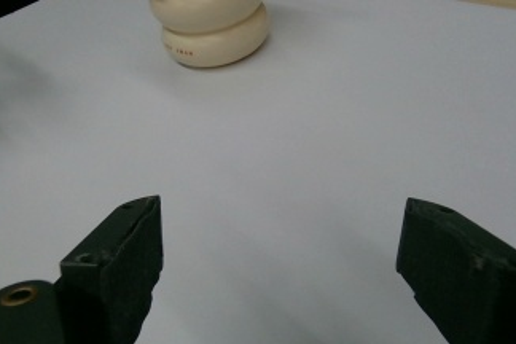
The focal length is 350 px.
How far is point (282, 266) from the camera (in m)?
0.183
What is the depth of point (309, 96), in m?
0.268
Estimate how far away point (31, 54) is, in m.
0.402
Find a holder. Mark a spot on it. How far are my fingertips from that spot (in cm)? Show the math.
Where the fingertips would meet: at (273, 211), depth ~ 11.2 cm
Holder: at (214, 29), depth ~ 28.5 cm
Ahead = object depth - fingertip depth = 28.5 - 11.2 = 17.3 cm
Right of the fingertips ~ -3.5 cm
Down from the fingertips ~ -14.0 cm
Total distance = sqrt(ahead**2 + right**2 + down**2) = sqrt(17.3**2 + (-3.5)**2 + (-14.0)**2) = 22.5 cm
